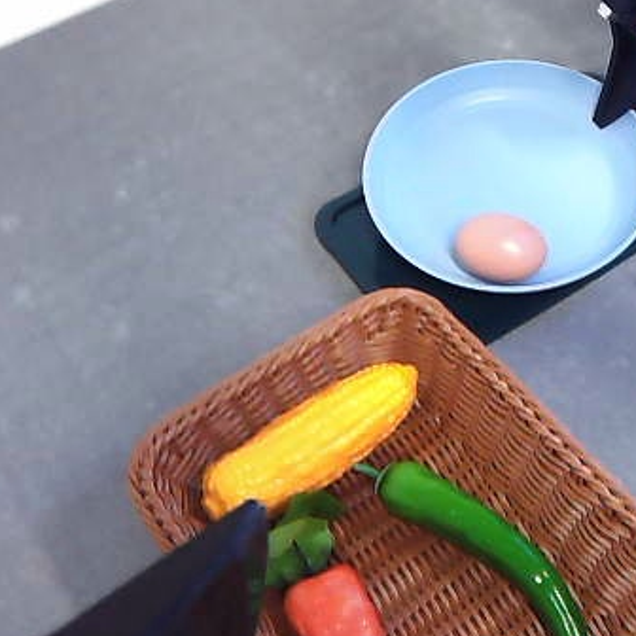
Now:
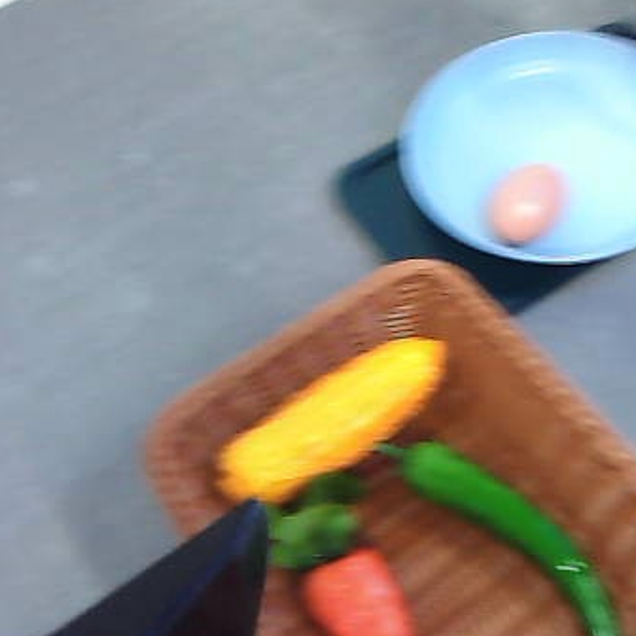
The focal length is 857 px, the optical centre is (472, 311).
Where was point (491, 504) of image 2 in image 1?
[464, 519]
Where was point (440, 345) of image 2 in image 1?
[415, 370]
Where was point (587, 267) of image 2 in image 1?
[550, 297]
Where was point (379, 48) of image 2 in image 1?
[358, 94]
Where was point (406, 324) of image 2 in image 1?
[382, 350]
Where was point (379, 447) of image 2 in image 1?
[357, 467]
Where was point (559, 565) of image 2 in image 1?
[530, 578]
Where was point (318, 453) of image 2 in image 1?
[298, 471]
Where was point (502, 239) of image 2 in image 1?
[475, 271]
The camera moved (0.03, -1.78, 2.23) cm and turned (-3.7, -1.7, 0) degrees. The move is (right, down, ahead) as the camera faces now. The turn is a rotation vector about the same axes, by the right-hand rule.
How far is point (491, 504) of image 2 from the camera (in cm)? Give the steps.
Same point in image 1: (464, 519)
Lens distortion: small
With the camera's turn undone = (464, 519) rotated by (3.7, 1.7, 0) degrees = (489, 461)
Disparity in y = 461 - 504 = -43 px
Pixels from centre = 461 - 311 = 150 px
Depth = (focal length * move down - pixels from centre * move ahead) / disparity = (857 * (-1.78) - 150 * 2.23) / (-43) = (-1525.46 - 334.5) / (-43) = -1859.96 / (-43) = 43.3 cm
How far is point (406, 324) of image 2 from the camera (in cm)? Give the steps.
Same point in image 1: (382, 350)
Lens distortion: small
With the camera's turn undone = (382, 350) rotated by (3.7, 1.7, 0) degrees = (408, 295)
Disparity in y = 295 - 324 = -29 px
Pixels from centre = 295 - 311 = -16 px
Depth = (focal length * move down - pixels from centre * move ahead) / disparity = (857 * (-1.78) - (-16) * 2.23) / (-29) = (-1525.46 - (-35.68)) / (-29) = -1489.78 / (-29) = 51.4 cm
